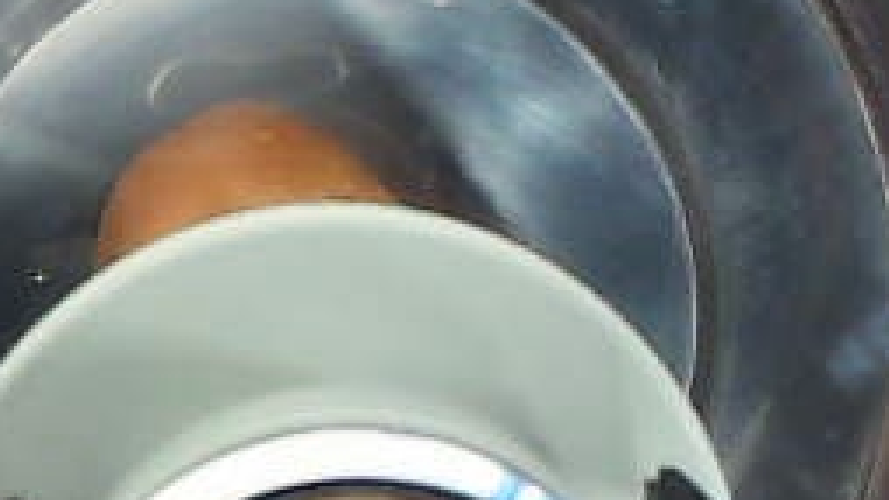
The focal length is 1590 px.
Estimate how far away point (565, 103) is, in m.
0.26
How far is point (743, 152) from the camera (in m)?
0.25
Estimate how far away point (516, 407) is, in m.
0.11
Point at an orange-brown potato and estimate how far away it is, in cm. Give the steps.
Pixel: (239, 155)
Opposite edges: (110, 194), (347, 144)
Span in the image = √((347 − 110)² + (194 − 144)²) = 242 px
True span ≈ 3.6 cm
Depth = focal length × true span / span in the image = 1590 × 3.6 / 242 = 23.7 cm
